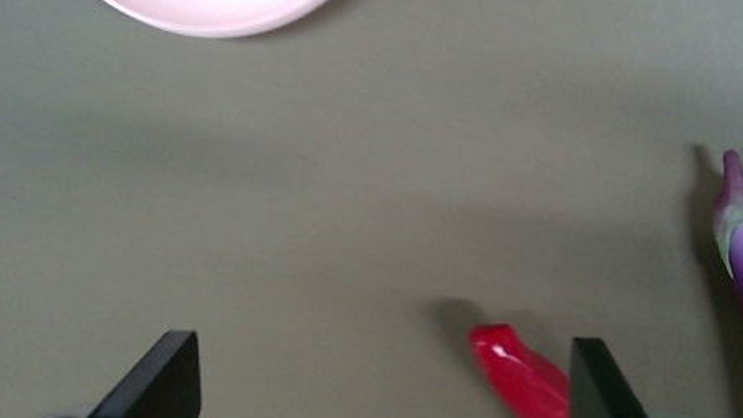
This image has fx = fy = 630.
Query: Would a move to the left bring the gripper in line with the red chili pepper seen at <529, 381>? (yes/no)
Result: no
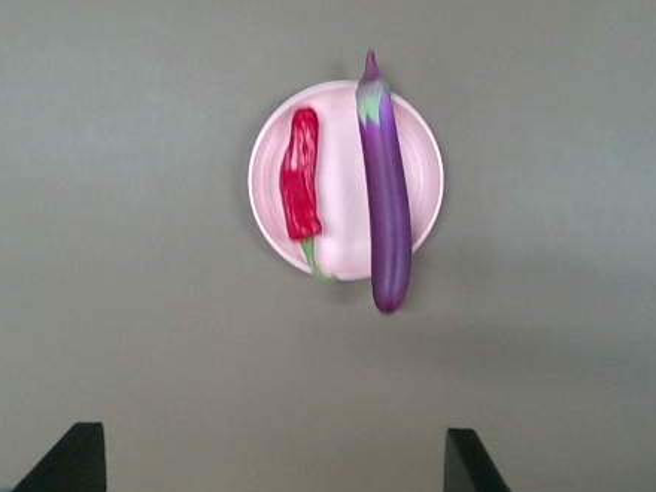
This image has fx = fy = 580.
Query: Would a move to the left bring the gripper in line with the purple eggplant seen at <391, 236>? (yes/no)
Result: no
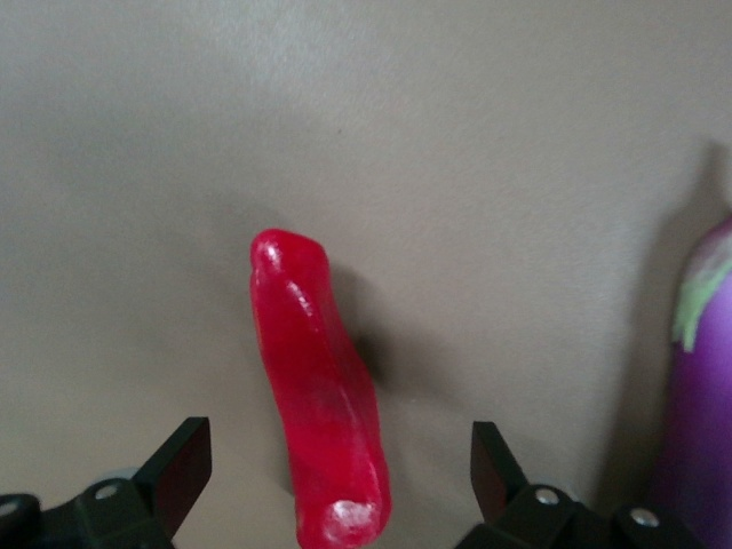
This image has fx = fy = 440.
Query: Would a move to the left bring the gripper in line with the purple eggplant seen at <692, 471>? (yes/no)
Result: no
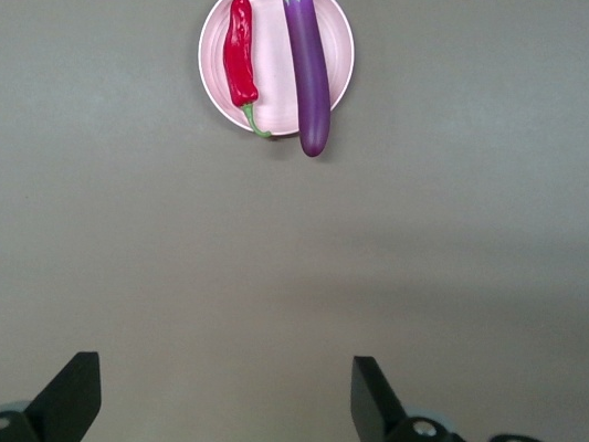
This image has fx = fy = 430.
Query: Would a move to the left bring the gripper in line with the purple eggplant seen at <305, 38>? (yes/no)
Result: no
